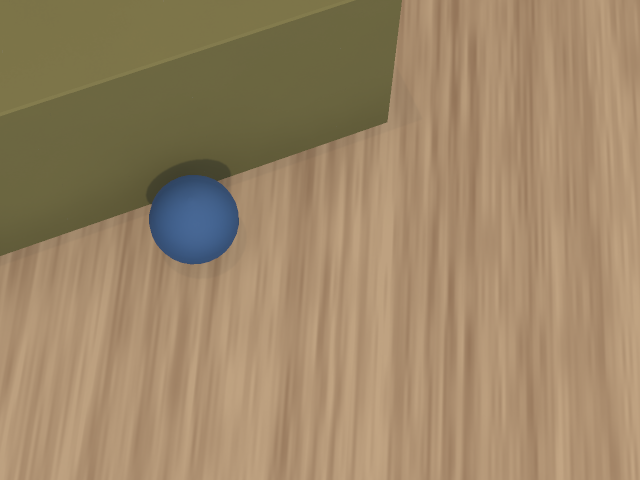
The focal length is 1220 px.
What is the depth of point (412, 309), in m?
0.479
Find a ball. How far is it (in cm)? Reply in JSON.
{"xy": [193, 219], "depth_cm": 45.8}
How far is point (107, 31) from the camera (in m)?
0.416
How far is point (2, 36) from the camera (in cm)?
41.5
